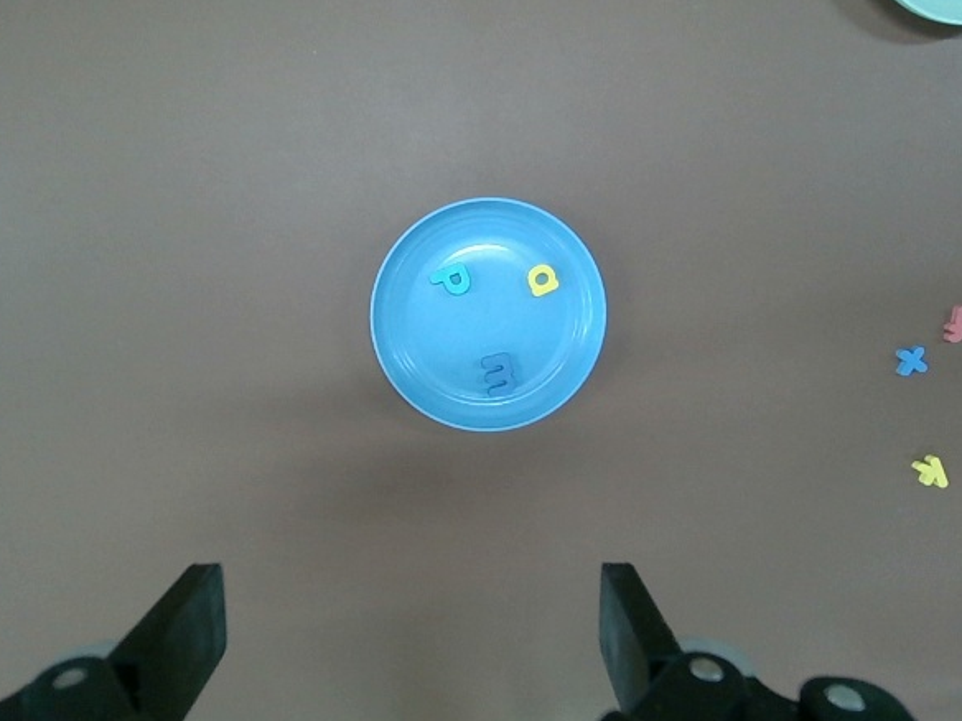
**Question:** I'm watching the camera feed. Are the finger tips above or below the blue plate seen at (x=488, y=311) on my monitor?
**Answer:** Below.

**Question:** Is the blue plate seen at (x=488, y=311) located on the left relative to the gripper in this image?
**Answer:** No.

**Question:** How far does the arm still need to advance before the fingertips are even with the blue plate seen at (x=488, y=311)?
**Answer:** 39.1 cm.

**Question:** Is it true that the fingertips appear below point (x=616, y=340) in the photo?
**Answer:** Yes.

